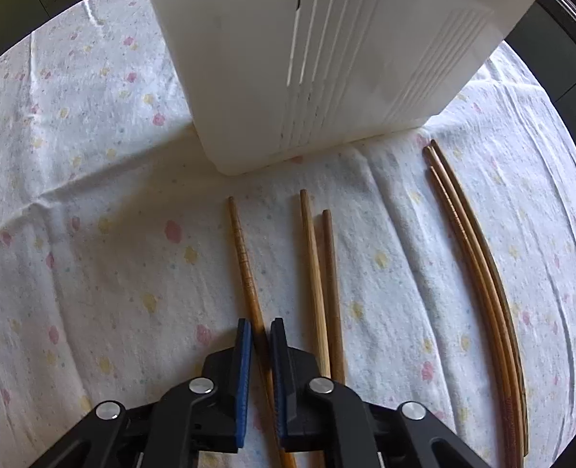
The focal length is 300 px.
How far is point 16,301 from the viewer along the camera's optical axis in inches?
4.55

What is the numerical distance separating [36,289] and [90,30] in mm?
225

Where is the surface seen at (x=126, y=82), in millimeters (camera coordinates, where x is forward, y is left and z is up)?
(157, 103, 103)

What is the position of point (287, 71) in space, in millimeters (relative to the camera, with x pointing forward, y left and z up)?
(82, -1, 50)

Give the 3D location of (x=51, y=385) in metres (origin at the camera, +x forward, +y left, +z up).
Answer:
(0.107, 0.126, -0.080)

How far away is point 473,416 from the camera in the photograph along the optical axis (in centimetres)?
12.4

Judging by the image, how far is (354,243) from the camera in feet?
0.466

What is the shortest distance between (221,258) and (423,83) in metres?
0.123

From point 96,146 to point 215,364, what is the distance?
0.464 feet

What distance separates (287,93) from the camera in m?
0.094

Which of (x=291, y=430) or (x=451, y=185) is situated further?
(x=451, y=185)

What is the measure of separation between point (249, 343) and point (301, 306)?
34 millimetres

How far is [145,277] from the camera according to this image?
128 millimetres

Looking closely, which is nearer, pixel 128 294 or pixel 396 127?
pixel 128 294

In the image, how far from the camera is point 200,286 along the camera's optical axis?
13.0cm

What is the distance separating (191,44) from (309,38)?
0.105 ft

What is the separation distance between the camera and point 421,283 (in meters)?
0.140

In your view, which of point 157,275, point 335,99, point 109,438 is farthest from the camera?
point 157,275

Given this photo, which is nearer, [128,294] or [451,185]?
[128,294]

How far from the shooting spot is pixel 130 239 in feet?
0.433

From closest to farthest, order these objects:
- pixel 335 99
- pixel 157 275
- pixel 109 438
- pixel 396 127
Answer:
pixel 109 438
pixel 335 99
pixel 157 275
pixel 396 127

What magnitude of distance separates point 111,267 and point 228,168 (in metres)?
0.076

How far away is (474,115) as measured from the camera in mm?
174
